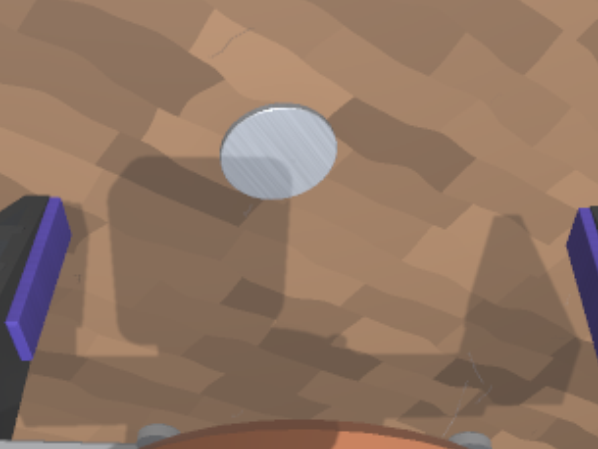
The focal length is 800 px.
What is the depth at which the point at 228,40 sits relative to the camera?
0.14 metres

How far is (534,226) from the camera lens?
7.66 inches

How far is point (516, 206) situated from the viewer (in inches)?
7.43

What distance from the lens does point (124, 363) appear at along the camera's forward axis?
20.4 cm

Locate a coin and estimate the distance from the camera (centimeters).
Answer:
(277,151), 16.3 centimeters
